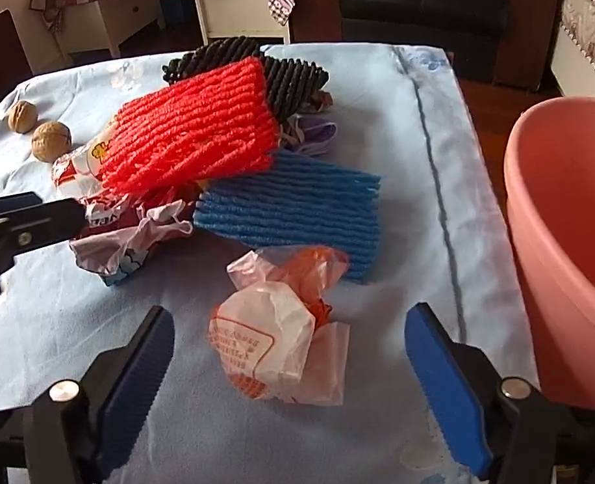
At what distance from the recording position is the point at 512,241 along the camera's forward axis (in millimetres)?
200

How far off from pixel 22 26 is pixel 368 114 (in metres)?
1.975

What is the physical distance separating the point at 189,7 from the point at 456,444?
7.332 feet

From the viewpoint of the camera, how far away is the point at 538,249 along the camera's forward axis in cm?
15.9

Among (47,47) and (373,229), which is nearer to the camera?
(373,229)

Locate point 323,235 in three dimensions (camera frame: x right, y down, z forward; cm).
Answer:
(1.3, -0.3, 19.1)

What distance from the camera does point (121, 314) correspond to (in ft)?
0.647

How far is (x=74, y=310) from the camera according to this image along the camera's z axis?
0.199 m

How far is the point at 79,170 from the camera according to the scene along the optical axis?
0.238m

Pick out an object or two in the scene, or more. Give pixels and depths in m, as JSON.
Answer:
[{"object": "desk", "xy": [295, 482], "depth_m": 0.137}]

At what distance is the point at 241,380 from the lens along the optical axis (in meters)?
0.147

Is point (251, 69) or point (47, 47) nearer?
point (251, 69)

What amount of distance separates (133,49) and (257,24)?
2.495 ft

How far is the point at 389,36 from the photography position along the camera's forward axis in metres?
1.183

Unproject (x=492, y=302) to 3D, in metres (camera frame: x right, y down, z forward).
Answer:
(0.092, 0.030, 0.172)

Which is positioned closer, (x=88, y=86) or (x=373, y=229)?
(x=373, y=229)

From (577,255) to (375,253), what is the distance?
251mm

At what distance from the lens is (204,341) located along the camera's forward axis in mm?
184
